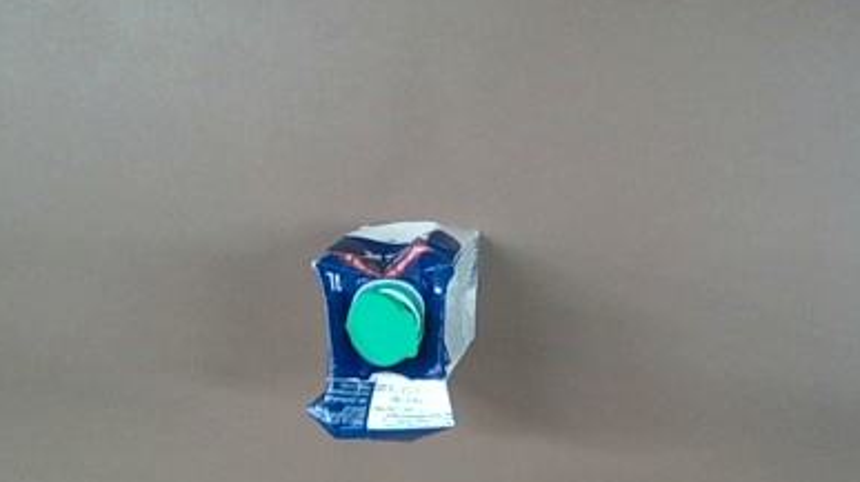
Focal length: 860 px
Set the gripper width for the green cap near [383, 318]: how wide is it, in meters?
0.031 m
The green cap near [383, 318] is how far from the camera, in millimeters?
345 mm
